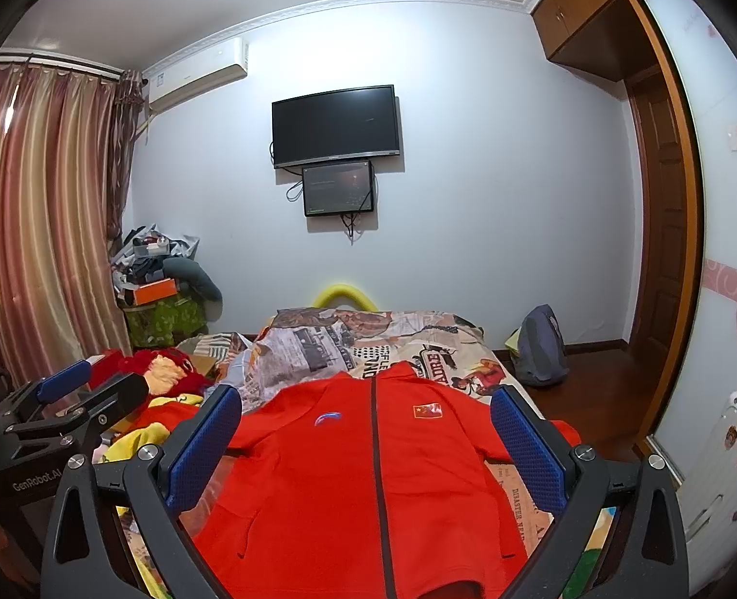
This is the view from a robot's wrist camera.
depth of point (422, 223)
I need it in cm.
161.0 centimeters
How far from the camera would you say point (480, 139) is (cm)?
143.4 centimeters
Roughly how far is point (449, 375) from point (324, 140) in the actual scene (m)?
1.367 meters
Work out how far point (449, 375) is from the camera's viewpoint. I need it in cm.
76.5 centimeters
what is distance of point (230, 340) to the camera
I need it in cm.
122.5 centimeters
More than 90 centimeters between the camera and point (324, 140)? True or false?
True
